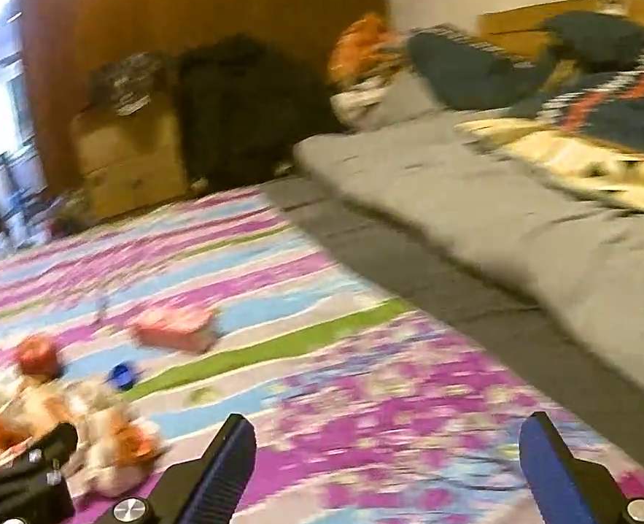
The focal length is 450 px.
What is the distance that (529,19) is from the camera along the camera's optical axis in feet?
4.300

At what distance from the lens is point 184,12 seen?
189.7cm

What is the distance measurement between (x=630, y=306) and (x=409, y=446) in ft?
0.938

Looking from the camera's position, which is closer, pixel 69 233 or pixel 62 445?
pixel 62 445

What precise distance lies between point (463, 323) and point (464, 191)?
0.310 meters

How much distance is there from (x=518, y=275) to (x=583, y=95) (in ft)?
1.612

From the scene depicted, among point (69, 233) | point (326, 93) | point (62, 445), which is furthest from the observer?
point (326, 93)

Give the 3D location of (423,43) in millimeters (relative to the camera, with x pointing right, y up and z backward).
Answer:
(318, 750, -1372)

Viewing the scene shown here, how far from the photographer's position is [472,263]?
0.650 metres

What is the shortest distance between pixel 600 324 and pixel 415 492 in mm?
287

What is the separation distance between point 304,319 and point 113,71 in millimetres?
1508

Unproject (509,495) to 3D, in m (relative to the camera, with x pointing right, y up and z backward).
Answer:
(0.142, -0.182, -0.293)

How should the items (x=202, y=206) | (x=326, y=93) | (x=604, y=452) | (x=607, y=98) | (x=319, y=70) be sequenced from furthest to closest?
(x=319, y=70) > (x=326, y=93) > (x=202, y=206) > (x=607, y=98) > (x=604, y=452)

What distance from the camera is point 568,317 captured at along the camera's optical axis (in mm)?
472

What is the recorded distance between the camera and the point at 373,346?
1.767 feet

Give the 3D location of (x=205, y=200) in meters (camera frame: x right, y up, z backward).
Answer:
(-0.372, 0.197, -1.387)

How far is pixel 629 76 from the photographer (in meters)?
0.793

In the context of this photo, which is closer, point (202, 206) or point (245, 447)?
point (245, 447)

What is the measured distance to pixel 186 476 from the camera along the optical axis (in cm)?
9.2

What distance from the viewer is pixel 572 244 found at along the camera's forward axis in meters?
0.511

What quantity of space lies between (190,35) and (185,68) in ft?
0.950

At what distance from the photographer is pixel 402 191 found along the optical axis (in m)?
0.868

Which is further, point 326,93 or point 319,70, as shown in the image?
point 319,70
